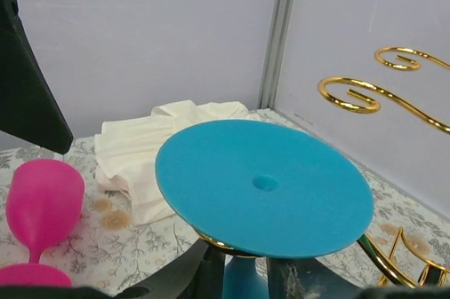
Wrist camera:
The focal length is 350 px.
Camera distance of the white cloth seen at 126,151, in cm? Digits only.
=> 54.5
